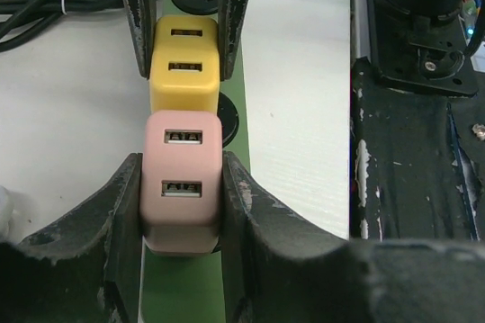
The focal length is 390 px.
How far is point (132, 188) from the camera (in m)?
0.107
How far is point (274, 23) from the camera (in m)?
0.321
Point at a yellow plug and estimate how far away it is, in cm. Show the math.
Position in the image: (184, 79)
Edges: (152, 63), (219, 65)
Size in pixels = sqrt((219 - 152)**2 + (65 - 63)**2) = 67 px
Real size ~ 2.5 cm
Depth = focal length * real size / size in pixels = 390 * 2.5 / 67 = 14.6 cm
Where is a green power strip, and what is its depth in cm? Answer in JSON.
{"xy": [184, 297], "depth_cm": 14.5}
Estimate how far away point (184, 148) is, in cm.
12.5
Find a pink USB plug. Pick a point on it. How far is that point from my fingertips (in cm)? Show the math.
Where the fingertips would meet: at (183, 160), depth ~ 14.9 cm
Pink USB plug: at (181, 177), depth ~ 11.9 cm
Ahead = object depth - fingertip depth = 11.9 - 14.9 = -3.0 cm
Right of the fingertips ~ 0.0 cm
Down from the fingertips ~ 0.2 cm
Distance = sqrt(ahead**2 + right**2 + down**2) = sqrt((-3.0)**2 + 0.0**2 + 0.2**2) = 3.0 cm
